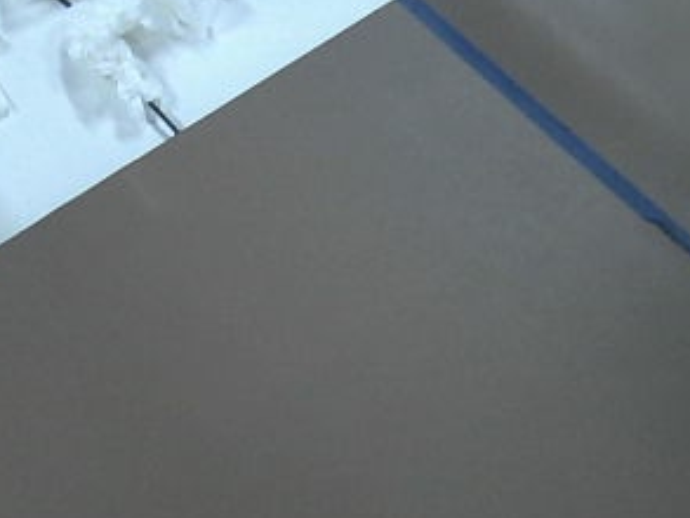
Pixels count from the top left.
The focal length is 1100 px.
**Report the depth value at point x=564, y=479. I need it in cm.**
About 48.5 cm.

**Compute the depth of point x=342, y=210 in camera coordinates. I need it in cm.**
Roughly 57.0 cm.

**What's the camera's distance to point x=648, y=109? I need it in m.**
About 0.589 m.

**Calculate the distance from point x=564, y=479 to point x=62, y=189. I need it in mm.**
Roughly 395 mm.

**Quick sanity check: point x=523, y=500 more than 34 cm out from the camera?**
yes

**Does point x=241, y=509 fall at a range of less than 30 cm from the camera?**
no

